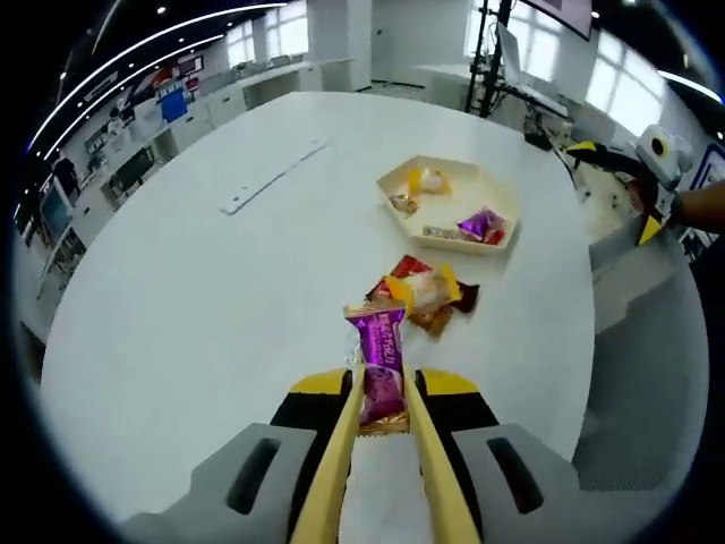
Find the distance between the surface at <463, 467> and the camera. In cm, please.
~4.4 centimetres.
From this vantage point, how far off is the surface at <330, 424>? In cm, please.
~6.4 centimetres.
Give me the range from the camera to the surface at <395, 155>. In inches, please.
~17.3 inches.
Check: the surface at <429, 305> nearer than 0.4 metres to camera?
Yes.
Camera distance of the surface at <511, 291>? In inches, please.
~10.3 inches.
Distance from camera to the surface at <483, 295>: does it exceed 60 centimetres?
No.
